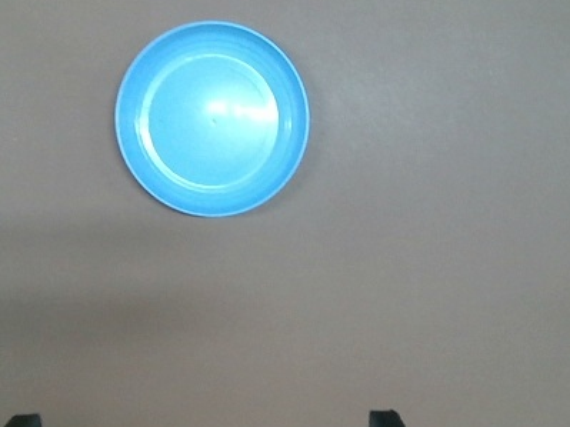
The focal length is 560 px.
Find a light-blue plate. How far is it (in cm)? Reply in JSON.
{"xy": [213, 112], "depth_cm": 57.6}
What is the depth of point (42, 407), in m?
0.62
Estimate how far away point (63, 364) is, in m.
0.61
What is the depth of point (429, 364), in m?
0.62
